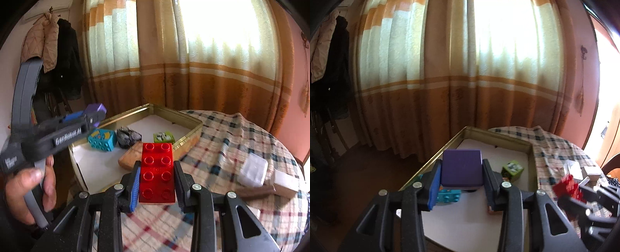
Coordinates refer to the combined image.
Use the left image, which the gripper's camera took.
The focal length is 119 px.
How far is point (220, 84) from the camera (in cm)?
52.8
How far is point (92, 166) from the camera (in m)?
0.22
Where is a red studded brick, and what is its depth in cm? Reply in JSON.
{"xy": [157, 172], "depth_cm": 10.1}
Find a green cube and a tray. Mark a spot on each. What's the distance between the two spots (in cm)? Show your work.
Green cube: at (164, 137), depth ≈ 24.6 cm
Tray: at (193, 121), depth ≈ 29.6 cm
Difference across the image ≈ 9.0 cm
Depth difference = 29.6 − 24.6 = 5.0 cm
Distance = √(difference across the image² + depth difference²) = √(9.0² + 5.0²) = 10.3 cm
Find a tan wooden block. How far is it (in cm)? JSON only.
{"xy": [131, 157], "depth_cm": 22.2}
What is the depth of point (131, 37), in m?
0.67
